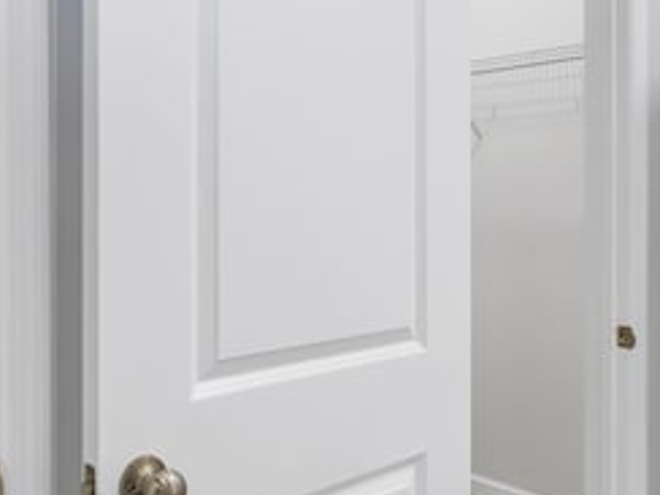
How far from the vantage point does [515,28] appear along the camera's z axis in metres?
3.32

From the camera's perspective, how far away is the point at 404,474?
4.20 feet

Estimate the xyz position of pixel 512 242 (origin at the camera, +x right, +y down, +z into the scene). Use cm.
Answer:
(75, -1, 335)

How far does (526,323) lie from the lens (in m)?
3.29

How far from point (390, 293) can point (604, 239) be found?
100 cm

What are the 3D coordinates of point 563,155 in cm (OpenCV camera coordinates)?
(90, -35, 316)

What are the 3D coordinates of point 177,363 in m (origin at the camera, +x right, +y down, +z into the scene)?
(-0.19, 0.14, 0.97)

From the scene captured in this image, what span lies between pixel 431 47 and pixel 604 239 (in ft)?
3.11

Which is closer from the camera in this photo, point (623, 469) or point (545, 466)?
point (623, 469)

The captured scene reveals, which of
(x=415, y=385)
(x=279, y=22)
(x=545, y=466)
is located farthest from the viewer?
(x=545, y=466)

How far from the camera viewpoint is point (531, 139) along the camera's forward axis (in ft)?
10.7

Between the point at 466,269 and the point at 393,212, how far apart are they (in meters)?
0.22

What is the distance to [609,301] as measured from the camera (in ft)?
6.68

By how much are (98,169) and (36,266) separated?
17cm

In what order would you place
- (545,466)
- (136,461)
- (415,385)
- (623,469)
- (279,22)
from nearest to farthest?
(136,461) < (279,22) < (415,385) < (623,469) < (545,466)

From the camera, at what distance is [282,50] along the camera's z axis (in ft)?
3.60

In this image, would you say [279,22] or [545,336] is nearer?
[279,22]

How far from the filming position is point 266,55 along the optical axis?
1.08 meters

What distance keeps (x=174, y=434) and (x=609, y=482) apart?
4.70 feet

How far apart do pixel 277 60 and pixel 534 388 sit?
2463 millimetres

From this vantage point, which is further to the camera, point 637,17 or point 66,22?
point 637,17

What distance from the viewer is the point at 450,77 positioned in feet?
4.48

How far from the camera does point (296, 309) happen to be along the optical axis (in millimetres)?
1110
